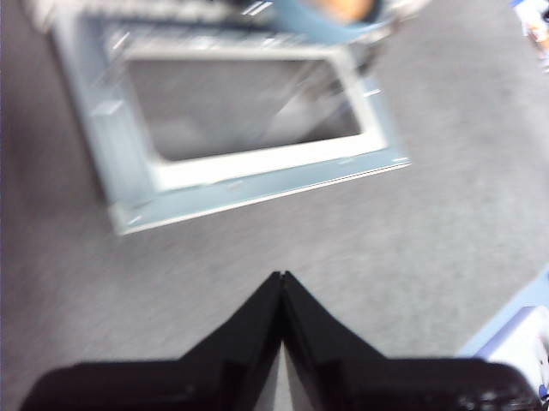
Q1. From this vantage point, how far off is the point at <82, 138> (centimeters)?
A1. Looks like 28.8 cm.

Q2. When you look at this picture and think about how far things are from the camera, which would you say is nearer, the point at <75, 163> or the point at <346, 129>?
A2. Going with the point at <75, 163>.

Q3. Using depth, how far is the point at <75, 163> from the point at <509, 149> (centimeters)?
A3. I get 62.1 cm.

Q4. Need the closer of the point at <107, 288> and the point at <509, 149> to the camera.
A4. The closer one is the point at <107, 288>.

Q5. Order the point at <311, 208> and the point at <39, 218> by distance to the camera: which is closest?
A5. The point at <39, 218>, it seems.

Q6. how far between the point at <107, 288> and the point at <346, 129>
Use centimeters.
A6. Looks like 29.3 cm.

